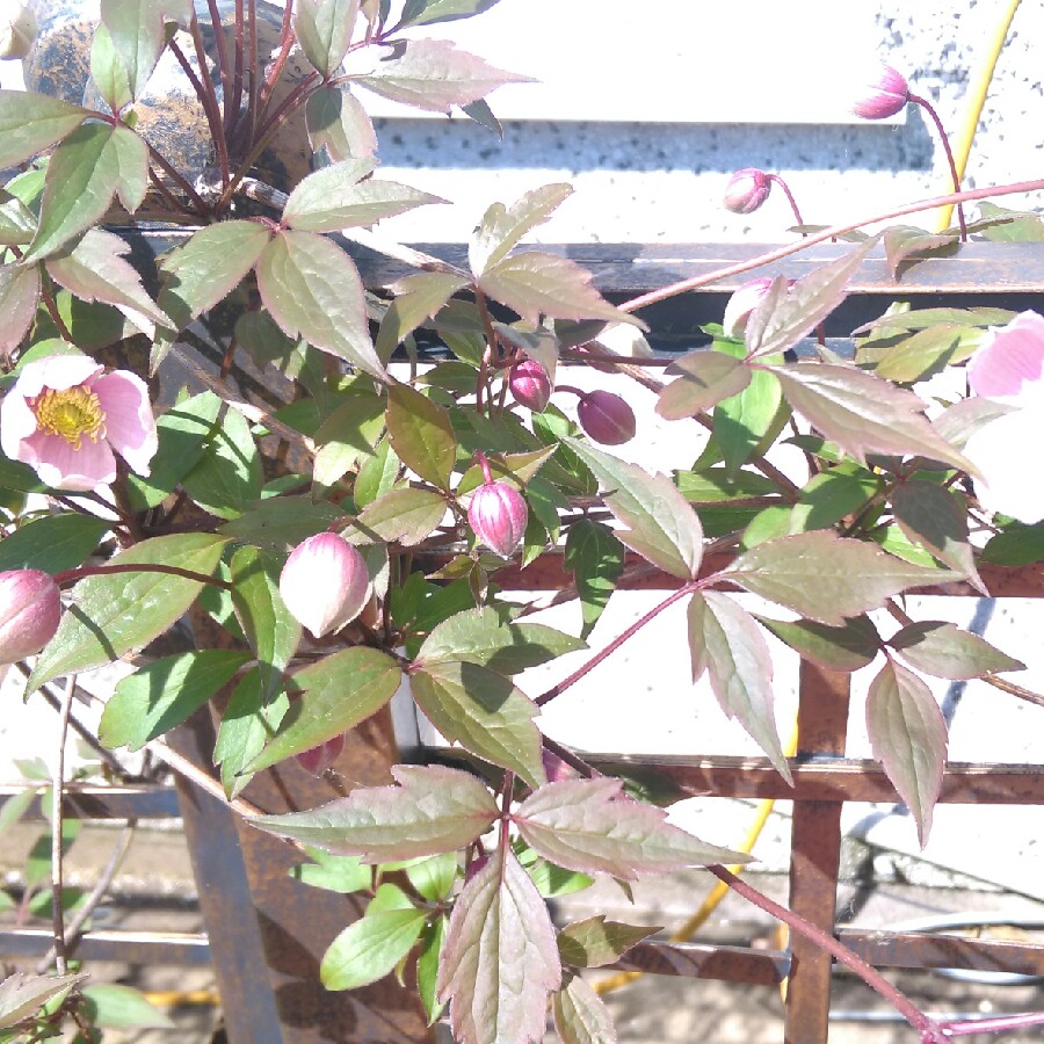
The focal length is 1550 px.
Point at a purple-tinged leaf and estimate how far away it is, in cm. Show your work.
Position in the image: (396, 818)
Endpoints: (252, 825), (495, 804)
Span in pixels = sqrt((495 - 252)**2 + (825 - 804)**2) = 244 px
Actual span ~ 6.3 cm
Distance from the camera = focal length * actual span / span in pixels = 1550 * 6.3 / 244 = 40.0 cm
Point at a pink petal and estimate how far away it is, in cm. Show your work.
Position in the image: (128, 418)
Endpoints: (114, 371), (145, 473)
Span in pixels = sqrt((145 - 114)**2 + (473 - 371)**2) = 107 px
Actual span ~ 3.0 cm
Distance from the camera = focal length * actual span / span in pixels = 1550 * 3.0 / 107 = 43.5 cm
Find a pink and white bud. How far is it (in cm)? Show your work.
Position in the image: (325, 584)
Endpoints: (320, 637), (327, 533)
Span in pixels = sqrt((327 - 320)**2 + (637 - 533)**2) = 104 px
Actual span ~ 2.7 cm
Distance from the camera = focal length * actual span / span in pixels = 1550 * 2.7 / 104 = 40.2 cm
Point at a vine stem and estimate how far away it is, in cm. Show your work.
Position in the image: (615, 644)
Endpoints: (537, 705), (695, 581)
Span in pixels = sqrt((695 - 537)**2 + (705 - 581)**2) = 201 px
Actual span ~ 5.6 cm
Distance from the camera = focal length * actual span / span in pixels = 1550 * 5.6 / 201 = 43.2 cm
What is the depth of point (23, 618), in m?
0.402
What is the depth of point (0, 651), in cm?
39.9
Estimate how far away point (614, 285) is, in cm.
48.3
